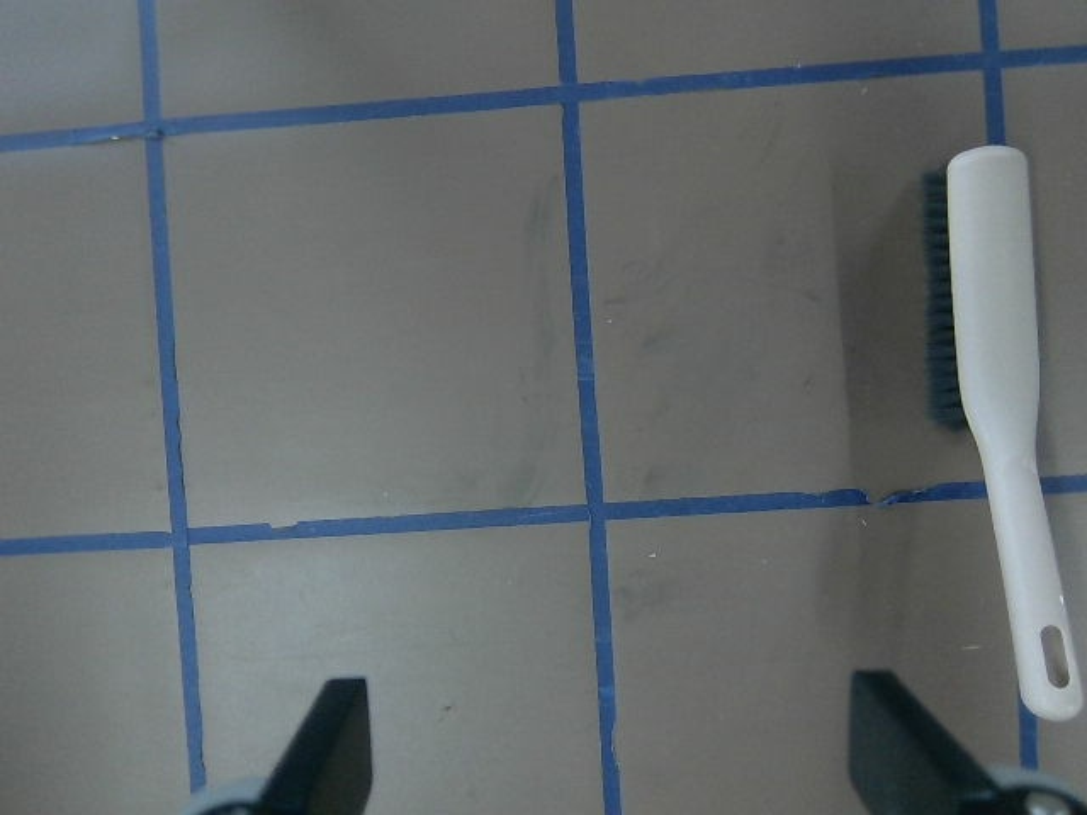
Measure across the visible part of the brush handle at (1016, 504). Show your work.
Physical span ~ 27.2 cm
Opposite edges: (979, 149), (1038, 713)
Span in the image = sqrt((1038 - 979)**2 + (713 - 149)**2) = 567 px
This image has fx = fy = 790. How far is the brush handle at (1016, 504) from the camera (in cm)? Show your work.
Depth = focal length * physical span / span in the image = 790 * 27.2 / 567 = 37.9 cm
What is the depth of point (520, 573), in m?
0.457
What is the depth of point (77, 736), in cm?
47.1
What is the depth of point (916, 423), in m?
0.446
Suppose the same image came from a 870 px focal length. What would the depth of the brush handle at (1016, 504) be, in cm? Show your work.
Depth = focal length * physical span / span in the image = 870 * 27.2 / 567 = 41.7 cm
